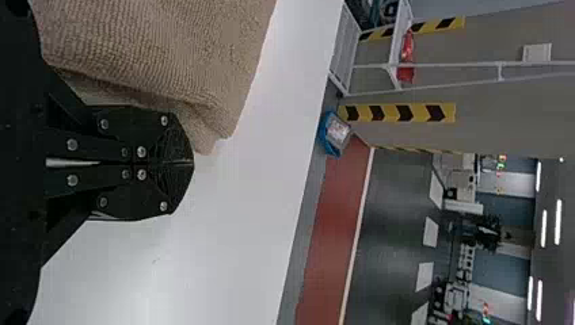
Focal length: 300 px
1. Where along the depth axis is pixel (520,251), counting from the camera?
[A] 14.5 feet
[B] 22.3 feet
[C] 34.2 feet
[D] 52.5 feet
C
2. Where along the depth axis is pixel (560,182), counting from the camera?
[A] 41.8 feet
[B] 25.3 feet
[C] 113.4 feet
[D] 68.8 feet
B
3. Where along the depth axis is pixel (334,309), counting from the camera?
[A] 13.7 feet
[B] 8.6 feet
B
4. Where along the depth axis is pixel (286,176), counting from the camera?
[A] 1.2 feet
[B] 0.6 feet
A
5. Where along the depth axis is pixel (368,46), counting from the camera?
[A] 12.6 feet
[B] 7.3 feet
B
6. Where along the depth axis is pixel (347,214), counting from the camera?
[A] 13.1 feet
[B] 28.5 feet
[C] 19.3 feet
[D] 8.8 feet
D
7. How far does pixel (56,60) lie from the point of view of this shot? Give it in feet.
0.5 feet
8. For the log: distance between pixel (286,176) and pixel (334,309)?
[A] 18.1 feet
[B] 8.7 feet
[C] 78.9 feet
[D] 37.8 feet
B
